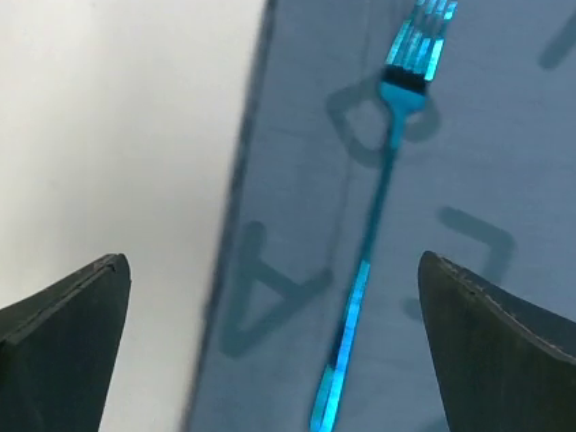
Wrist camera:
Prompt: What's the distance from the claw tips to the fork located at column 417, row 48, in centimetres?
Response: about 16.6 centimeters

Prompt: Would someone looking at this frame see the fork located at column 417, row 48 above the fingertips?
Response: yes

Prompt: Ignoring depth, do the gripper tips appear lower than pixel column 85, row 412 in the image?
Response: no

